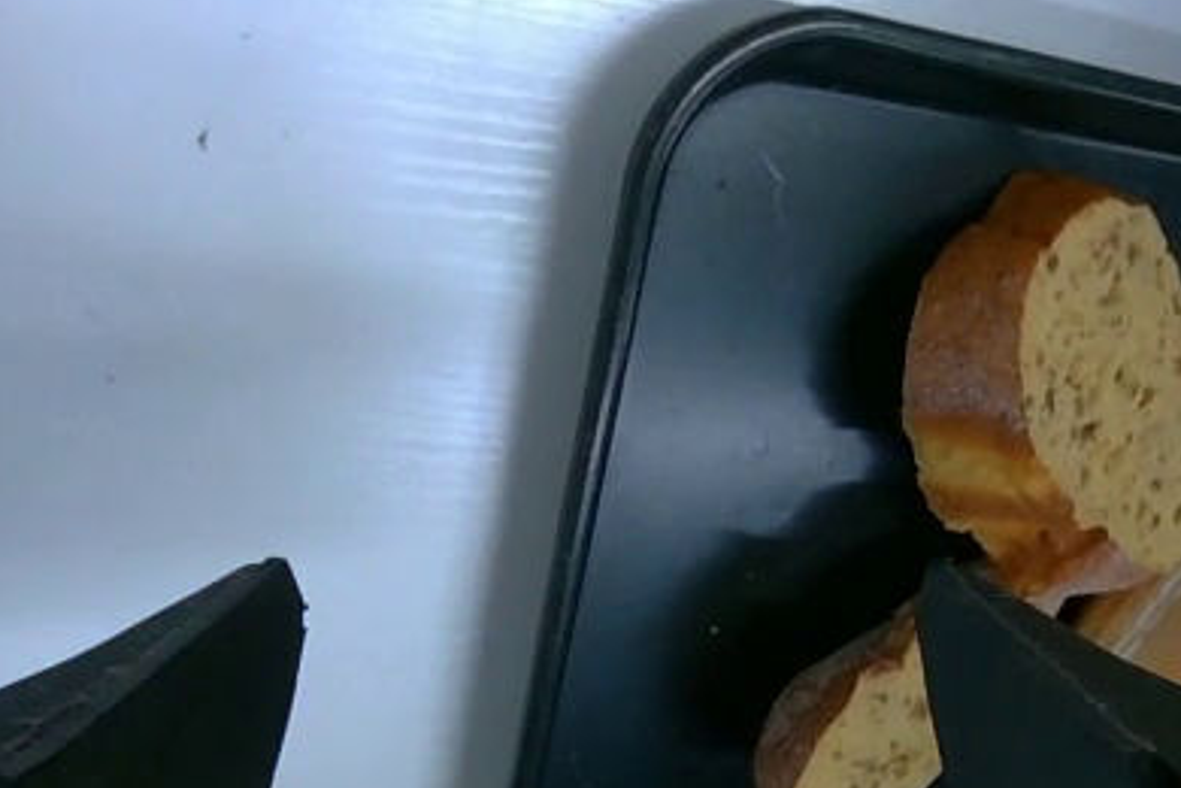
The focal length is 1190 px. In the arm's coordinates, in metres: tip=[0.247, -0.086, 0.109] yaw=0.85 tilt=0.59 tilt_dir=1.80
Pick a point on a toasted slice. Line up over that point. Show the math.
Toasted slice: at (846, 753)
Spot straight below the gripper: (430, 339)
Offset right in the image ≈ 0.082 m
Offset up in the image ≈ -0.100 m
Image right, in the arm's axes = (cos(yaw), sin(yaw)) = (cos(0.85), sin(0.85)) = (0.660, 0.751)
Image up, in the arm's axes = (-sin(yaw), cos(yaw)) = (-0.751, 0.660)
Move = offset right × image right + offset up × image up = 0.082 × (0.660, 0.751) + (-0.100) × (-0.751, 0.660) = (0.129, -0.004) m
Goal = tip + move = (0.247, -0.086) + (0.129, -0.004) = (0.376, -0.090) m
Distance to move = √(0.129² + (-0.004)²) = 0.129 m
Lined up before moving (within 0.02 m)? 0.129 ≥ 0.02, so no
